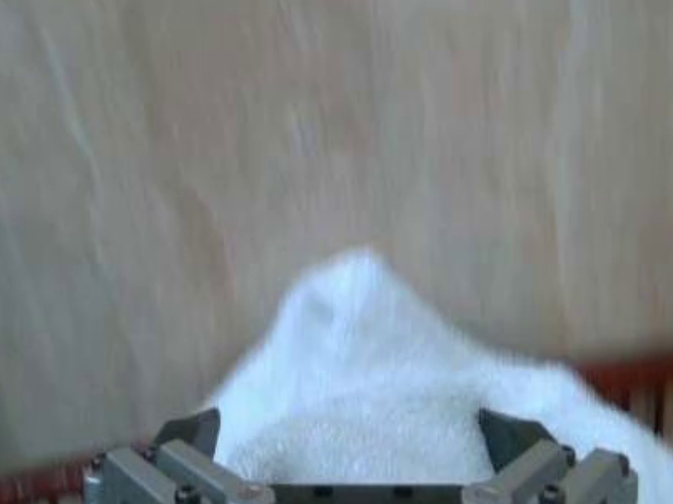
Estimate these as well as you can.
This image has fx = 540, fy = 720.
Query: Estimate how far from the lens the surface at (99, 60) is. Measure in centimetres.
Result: 23.2 centimetres
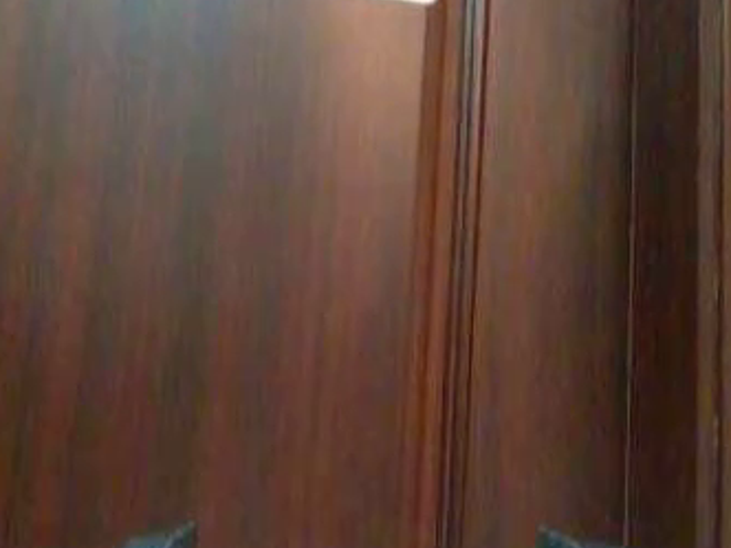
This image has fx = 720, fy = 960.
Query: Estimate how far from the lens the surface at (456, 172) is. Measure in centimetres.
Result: 54.3 centimetres
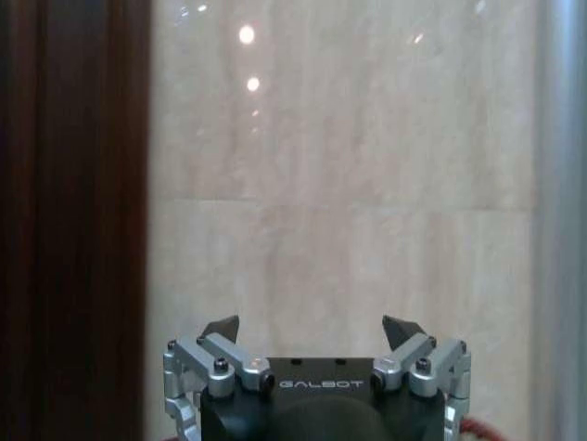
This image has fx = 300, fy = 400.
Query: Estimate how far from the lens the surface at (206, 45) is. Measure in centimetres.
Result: 35.6 centimetres
